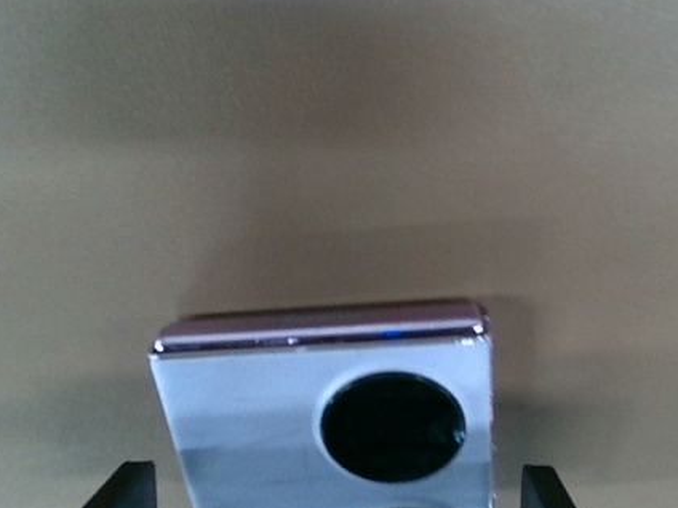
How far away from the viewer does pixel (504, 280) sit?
5.4 inches

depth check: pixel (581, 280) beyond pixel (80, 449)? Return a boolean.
false

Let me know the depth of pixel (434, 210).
5.1 inches

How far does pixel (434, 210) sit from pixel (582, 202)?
1.2 inches

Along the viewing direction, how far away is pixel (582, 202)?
5.0 inches

